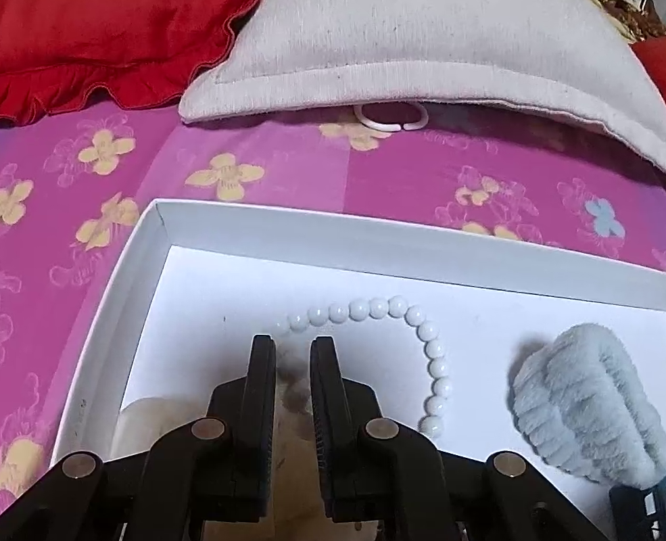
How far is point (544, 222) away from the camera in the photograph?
0.795 feet

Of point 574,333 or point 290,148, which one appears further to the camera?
point 290,148

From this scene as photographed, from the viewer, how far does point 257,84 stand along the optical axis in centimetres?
22.7

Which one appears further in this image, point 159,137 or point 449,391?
point 159,137

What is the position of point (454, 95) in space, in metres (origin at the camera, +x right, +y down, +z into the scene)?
(0.076, -0.105, 0.232)

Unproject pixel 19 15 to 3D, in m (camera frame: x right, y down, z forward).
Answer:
(-0.234, -0.194, 0.205)

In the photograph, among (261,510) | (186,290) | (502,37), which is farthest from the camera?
(502,37)

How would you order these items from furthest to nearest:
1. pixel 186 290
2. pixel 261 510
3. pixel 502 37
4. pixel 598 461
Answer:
1. pixel 502 37
2. pixel 186 290
3. pixel 598 461
4. pixel 261 510

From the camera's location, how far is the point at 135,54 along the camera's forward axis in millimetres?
239

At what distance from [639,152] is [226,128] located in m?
0.308

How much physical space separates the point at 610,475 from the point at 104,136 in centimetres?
33.4

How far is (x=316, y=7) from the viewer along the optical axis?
0.722 feet

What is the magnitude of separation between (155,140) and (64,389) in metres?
0.160

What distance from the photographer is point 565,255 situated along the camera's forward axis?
0.187 m

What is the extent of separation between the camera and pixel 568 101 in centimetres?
23.2

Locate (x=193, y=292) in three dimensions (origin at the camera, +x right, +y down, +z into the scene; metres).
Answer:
(-0.063, 0.010, 0.183)

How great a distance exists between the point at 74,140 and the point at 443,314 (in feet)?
0.809

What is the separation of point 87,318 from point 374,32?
22.2 centimetres

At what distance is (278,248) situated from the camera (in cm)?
19.1

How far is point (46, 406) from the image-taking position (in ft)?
0.438

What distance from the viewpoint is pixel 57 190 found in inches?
7.98

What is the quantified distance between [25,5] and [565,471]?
458mm

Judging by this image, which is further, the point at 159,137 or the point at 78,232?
the point at 159,137
